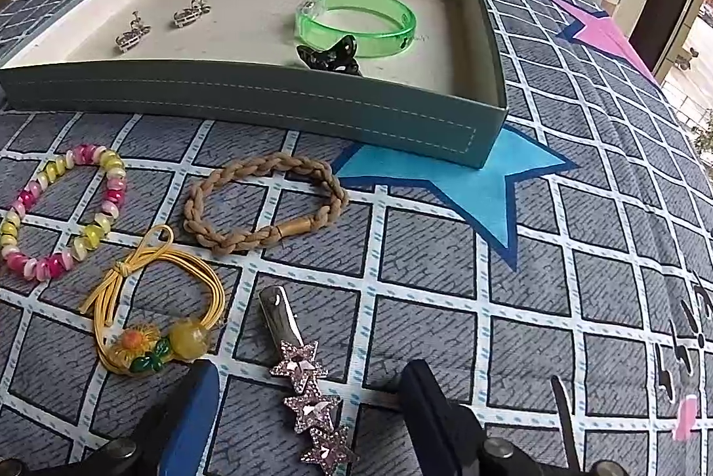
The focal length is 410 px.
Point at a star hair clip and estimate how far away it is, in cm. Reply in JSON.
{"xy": [313, 409], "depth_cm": 11.8}
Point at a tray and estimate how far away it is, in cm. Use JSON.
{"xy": [433, 98], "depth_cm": 14.6}
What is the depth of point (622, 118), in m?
0.205
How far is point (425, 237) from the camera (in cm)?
15.4
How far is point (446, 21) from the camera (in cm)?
24.5
